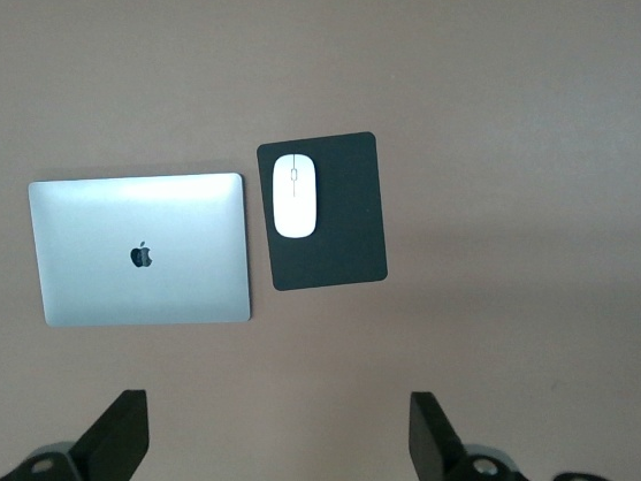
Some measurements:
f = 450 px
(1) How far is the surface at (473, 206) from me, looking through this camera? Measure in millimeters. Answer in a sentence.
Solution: The surface at (473, 206) sits 630 millimeters from the camera.
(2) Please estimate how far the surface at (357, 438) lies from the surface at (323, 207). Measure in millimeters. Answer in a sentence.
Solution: Going straight from the surface at (357, 438) to the surface at (323, 207) covers 355 millimeters.
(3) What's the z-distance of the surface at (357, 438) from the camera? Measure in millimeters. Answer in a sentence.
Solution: The surface at (357, 438) lies at roughly 675 millimeters from the camera.
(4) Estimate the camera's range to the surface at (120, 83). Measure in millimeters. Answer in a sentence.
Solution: The depth of the surface at (120, 83) is 603 millimeters.
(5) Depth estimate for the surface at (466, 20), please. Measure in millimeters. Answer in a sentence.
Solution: The surface at (466, 20) has a depth from the camera of 598 millimeters.
